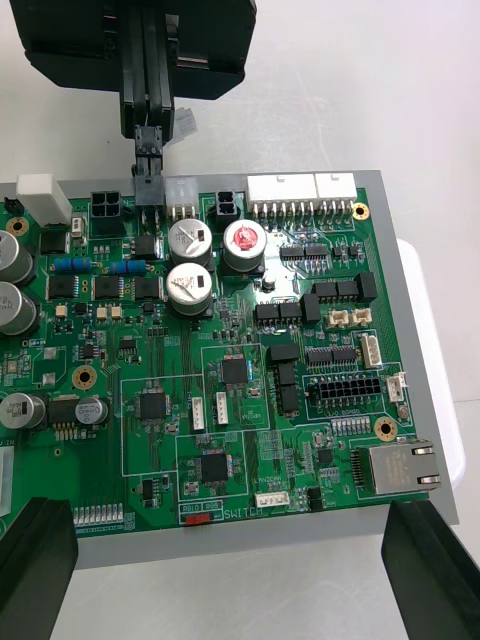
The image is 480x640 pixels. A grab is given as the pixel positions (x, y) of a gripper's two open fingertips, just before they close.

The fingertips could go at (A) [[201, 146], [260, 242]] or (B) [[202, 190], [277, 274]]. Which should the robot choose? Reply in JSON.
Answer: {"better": "B", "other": "finger_hits_object"}

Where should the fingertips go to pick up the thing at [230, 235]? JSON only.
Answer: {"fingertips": [[220, 179], [257, 291]]}

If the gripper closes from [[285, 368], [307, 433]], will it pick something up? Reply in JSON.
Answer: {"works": false, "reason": "slips"}

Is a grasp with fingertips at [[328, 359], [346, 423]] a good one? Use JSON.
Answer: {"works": true}

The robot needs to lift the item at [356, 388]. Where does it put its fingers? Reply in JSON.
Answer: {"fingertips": [[272, 390], [408, 389]]}

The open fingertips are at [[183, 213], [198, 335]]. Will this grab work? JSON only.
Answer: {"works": true}

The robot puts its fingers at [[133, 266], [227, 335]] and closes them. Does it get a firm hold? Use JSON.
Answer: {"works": true}

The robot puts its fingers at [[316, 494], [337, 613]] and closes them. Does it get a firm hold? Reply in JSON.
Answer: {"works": false, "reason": "misses"}

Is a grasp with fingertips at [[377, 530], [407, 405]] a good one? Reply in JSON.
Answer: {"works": true}

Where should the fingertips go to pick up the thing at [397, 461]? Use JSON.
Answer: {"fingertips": [[381, 412], [402, 519]]}

